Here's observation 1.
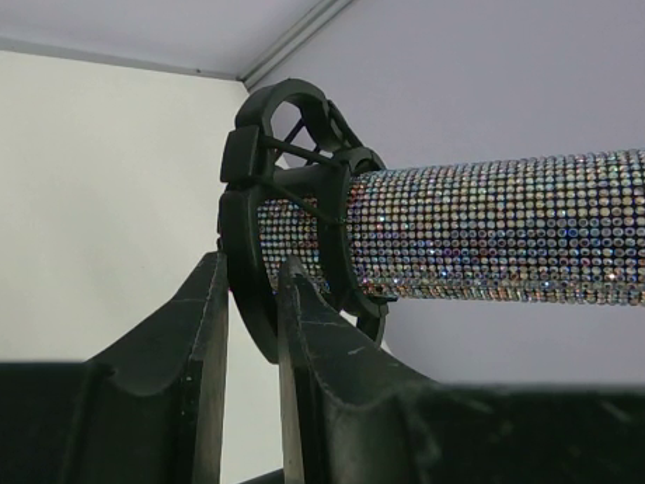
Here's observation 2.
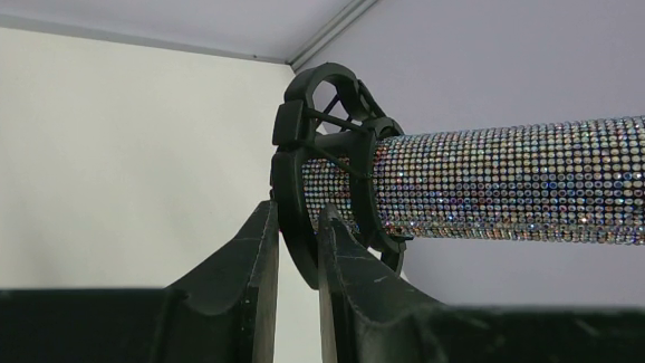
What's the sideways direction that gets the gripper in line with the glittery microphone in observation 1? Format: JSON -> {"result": "right"}
